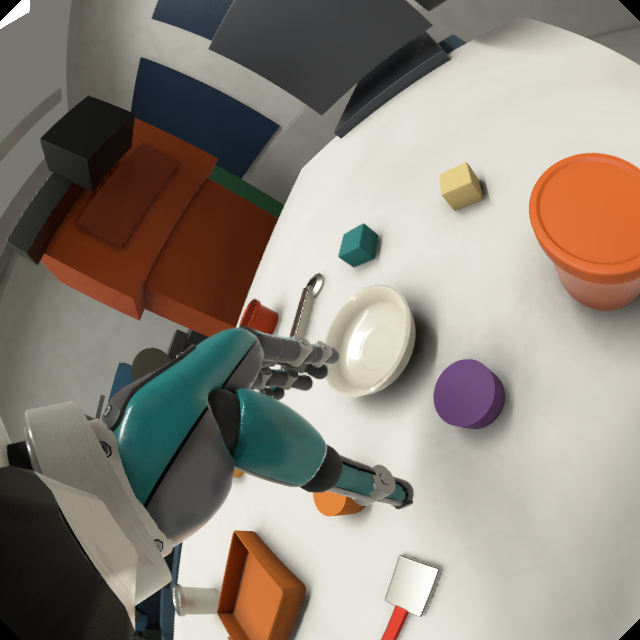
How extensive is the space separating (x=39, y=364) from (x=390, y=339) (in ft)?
14.47

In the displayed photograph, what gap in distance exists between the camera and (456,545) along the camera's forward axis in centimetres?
10.5

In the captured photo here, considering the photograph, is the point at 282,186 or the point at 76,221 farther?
the point at 282,186

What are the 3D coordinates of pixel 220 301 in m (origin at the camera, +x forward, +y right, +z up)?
(1.037, -0.411, 0.076)

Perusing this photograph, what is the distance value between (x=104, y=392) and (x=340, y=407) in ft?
13.10

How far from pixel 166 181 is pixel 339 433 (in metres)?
1.13

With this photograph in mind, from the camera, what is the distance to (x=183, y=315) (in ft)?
3.67

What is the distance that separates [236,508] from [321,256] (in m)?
0.42

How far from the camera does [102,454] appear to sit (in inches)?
1.06

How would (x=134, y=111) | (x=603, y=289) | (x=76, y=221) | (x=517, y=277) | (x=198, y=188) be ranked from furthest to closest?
(x=134, y=111) > (x=198, y=188) > (x=76, y=221) > (x=517, y=277) > (x=603, y=289)

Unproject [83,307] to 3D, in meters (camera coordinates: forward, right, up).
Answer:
(2.662, -3.333, 0.176)

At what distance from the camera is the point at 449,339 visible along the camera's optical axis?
0.18 m

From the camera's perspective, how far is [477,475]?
0.12 m

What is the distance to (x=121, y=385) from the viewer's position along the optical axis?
168.0cm

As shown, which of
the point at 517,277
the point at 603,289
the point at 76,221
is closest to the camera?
the point at 603,289

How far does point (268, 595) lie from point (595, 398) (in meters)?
0.36

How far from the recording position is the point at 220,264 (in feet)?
3.46

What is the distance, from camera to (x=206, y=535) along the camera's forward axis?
1.185 feet

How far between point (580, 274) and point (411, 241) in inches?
7.55

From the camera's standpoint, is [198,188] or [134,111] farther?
[134,111]

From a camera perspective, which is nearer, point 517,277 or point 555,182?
point 555,182

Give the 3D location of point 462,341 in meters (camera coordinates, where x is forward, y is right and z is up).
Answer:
(0.171, 0.103, -0.016)

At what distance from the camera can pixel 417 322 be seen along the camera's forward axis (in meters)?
0.21
